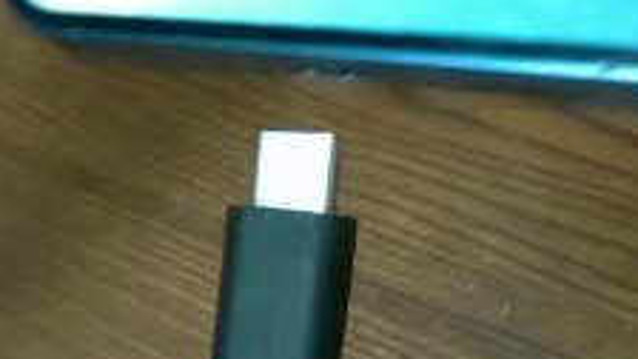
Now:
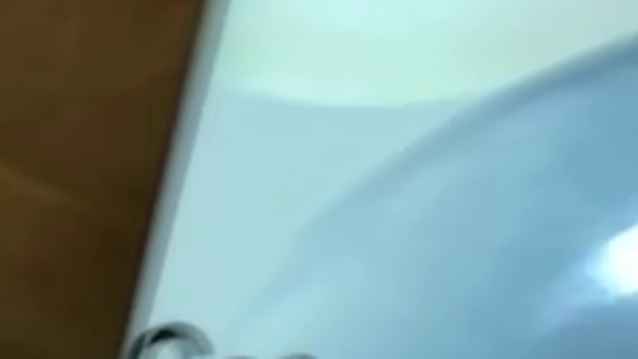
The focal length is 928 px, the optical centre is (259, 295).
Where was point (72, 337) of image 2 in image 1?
[89, 142]
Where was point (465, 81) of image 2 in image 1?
out of view
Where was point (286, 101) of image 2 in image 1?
out of view
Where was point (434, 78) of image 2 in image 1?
out of view
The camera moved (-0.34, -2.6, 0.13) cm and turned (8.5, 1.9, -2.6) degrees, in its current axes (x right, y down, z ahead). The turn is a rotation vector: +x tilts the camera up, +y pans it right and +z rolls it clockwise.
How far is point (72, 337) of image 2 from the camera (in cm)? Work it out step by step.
In image 1: (89, 142)
Lens distortion: small
Without the rotation = (89, 142) rotated by (-8.5, -1.9, 2.6) degrees = (64, 272)
Shift in y = 272 - 337 = -65 px
Pixels from centre = 272 - 295 = -23 px
Depth = (focal length * move down - pixels from centre * move ahead) / shift = (928 * (-2.6) - (-23) * 0.13) / (-65) = (-2412.8 - (-2.99)) / (-65) = -2409.81 / (-65) = 37.1 cm
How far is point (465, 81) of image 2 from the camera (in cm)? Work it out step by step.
In image 1: out of view, so can't triangulate
Depth: about 8.3 cm
